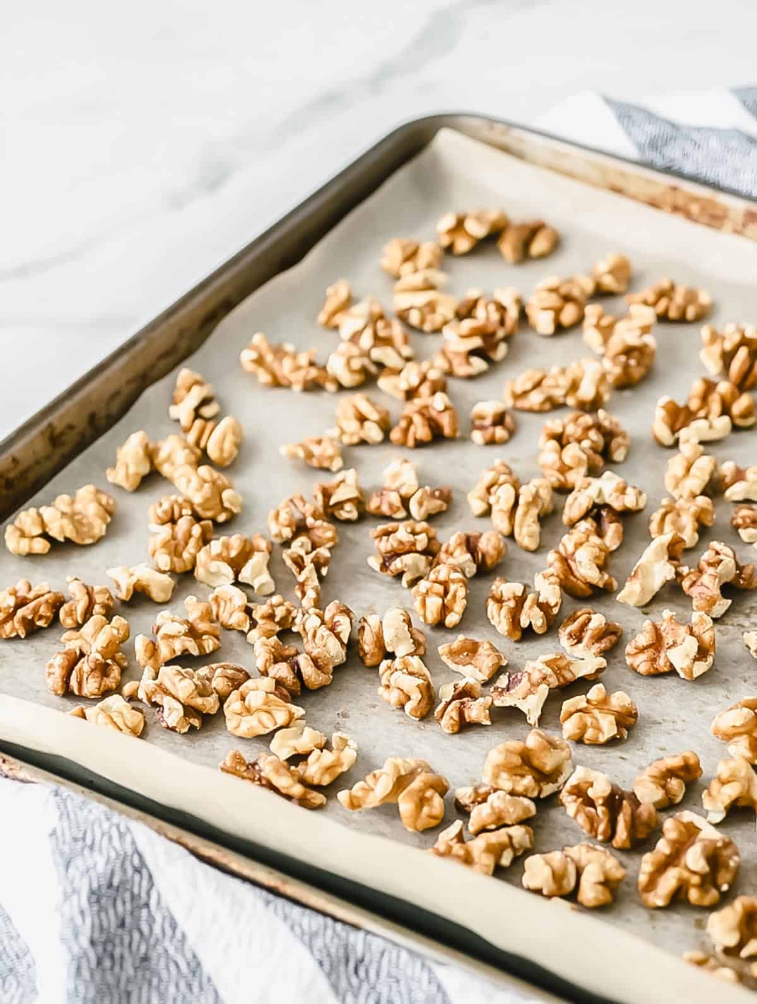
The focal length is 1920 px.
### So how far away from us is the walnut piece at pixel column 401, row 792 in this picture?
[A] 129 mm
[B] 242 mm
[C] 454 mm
[C]

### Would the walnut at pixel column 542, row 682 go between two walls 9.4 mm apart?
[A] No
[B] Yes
[A]

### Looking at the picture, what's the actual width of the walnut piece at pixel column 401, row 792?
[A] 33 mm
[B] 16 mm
[B]

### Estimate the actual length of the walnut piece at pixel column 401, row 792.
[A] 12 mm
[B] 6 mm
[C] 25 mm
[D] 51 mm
[C]

